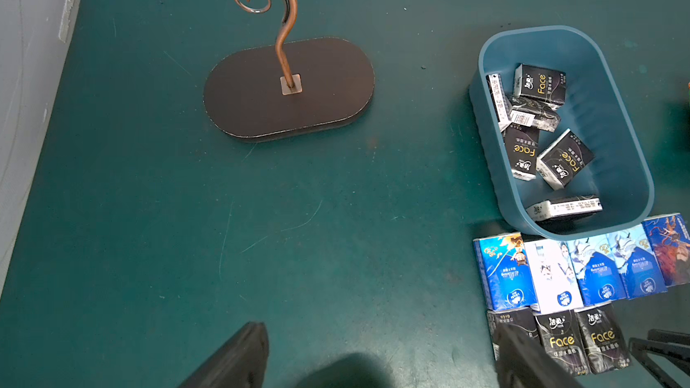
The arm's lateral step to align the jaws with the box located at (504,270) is 13.9 cm to the right.
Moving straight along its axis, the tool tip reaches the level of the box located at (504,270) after 17.4 cm.
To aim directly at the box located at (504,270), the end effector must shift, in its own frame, down.
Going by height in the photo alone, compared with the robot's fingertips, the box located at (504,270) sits higher.
